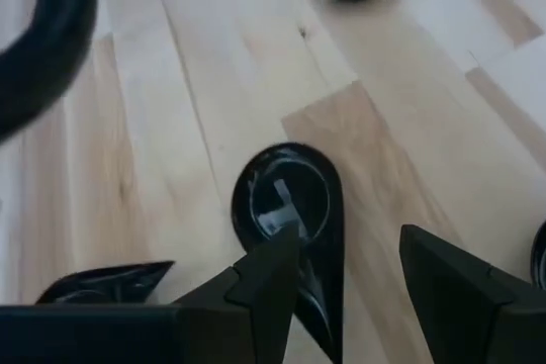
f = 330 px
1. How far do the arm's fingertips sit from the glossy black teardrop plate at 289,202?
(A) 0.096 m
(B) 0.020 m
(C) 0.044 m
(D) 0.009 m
(C)
